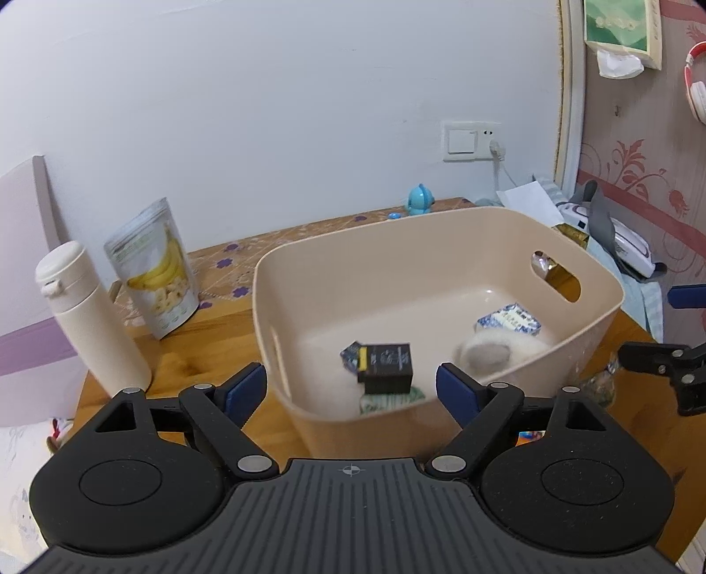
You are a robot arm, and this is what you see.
Query: distance from the surface at (502,254) to the surface at (277,160)?
A) 80.5 centimetres
B) 161.4 centimetres
C) 40.1 centimetres
D) 20.0 centimetres
Result: C)
Query: what is distance of the surface at (392,432) to the camera
A) 5.0 centimetres
B) 29.6 centimetres
C) 16.4 centimetres
D) 9.1 centimetres
Result: C)
Query: Is the surface at (561,109) more than 100 centimetres from where the picture was taken?
A) No
B) Yes
Result: A)
Query: Find the real distance, not the image one, between the surface at (561,109) and the surface at (189,124).
A) 665.5 centimetres
B) 87.1 centimetres
C) 337.9 centimetres
D) 171.5 centimetres
Result: B)
Query: How far from the camera would you say the surface at (189,124) is?
A) 21.8 centimetres
B) 10.5 centimetres
C) 93.3 centimetres
D) 45.1 centimetres
Result: D)
Query: I need to know: is the surface at (502,254) over 16 centimetres from the camera?
A) No
B) Yes
Result: B)
Query: What's the straight distance from the surface at (338,52) over to the surface at (525,196)?
A) 39.1 centimetres
B) 76.4 centimetres
Result: A)
Query: Which has more distance from the camera: the surface at (277,160) or the surface at (525,196)?
A) the surface at (525,196)
B) the surface at (277,160)
Result: B)
